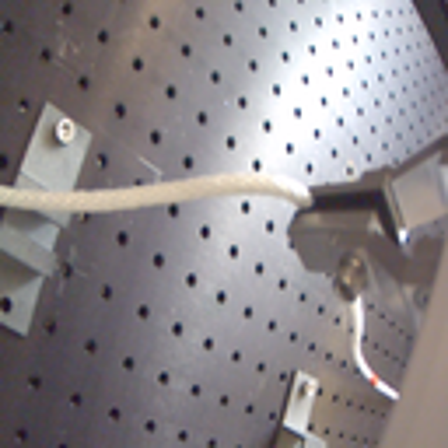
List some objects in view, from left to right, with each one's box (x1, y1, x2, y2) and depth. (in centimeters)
metal bracket: [0, 105, 91, 336]; 17.5 cm
metal bracket: [273, 371, 326, 448]; 26.2 cm

